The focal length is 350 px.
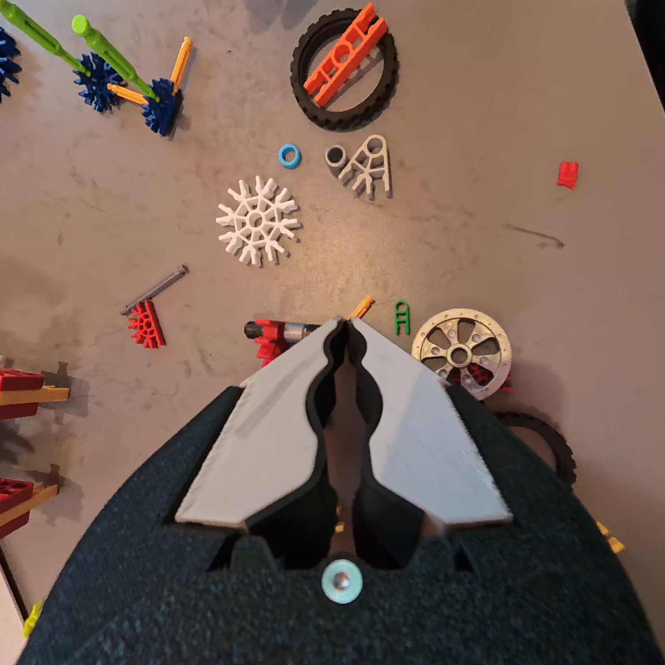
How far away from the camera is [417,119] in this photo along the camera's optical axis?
0.152 metres

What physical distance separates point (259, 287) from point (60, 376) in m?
0.119

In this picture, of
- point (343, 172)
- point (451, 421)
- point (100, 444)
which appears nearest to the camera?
point (451, 421)

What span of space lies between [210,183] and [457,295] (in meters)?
0.125

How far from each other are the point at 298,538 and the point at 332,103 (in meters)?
0.168

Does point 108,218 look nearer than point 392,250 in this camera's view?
No

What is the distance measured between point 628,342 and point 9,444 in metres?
0.304

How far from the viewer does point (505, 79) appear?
0.145 metres

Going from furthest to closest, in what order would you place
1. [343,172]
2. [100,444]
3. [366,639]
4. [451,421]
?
1. [100,444]
2. [343,172]
3. [451,421]
4. [366,639]

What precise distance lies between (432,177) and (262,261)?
82 mm

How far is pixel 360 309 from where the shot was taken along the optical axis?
0.152 m

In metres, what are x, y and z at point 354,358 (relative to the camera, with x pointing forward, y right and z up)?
(0.125, 0.008, -0.010)

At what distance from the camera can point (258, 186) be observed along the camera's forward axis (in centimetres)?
16.1

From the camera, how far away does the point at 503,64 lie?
0.145 meters

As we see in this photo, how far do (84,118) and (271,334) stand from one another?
14.8cm

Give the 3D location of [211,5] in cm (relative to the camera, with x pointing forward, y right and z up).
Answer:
(17.3, -5.4, 14.7)

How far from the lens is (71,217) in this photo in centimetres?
18.8

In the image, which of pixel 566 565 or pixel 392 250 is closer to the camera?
pixel 566 565

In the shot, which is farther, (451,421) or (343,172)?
(343,172)

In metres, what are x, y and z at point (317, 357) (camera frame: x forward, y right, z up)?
(0.107, -0.004, -0.008)

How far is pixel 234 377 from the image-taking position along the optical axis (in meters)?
0.168

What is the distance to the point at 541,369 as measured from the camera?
0.138 m

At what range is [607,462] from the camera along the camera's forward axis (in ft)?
0.430
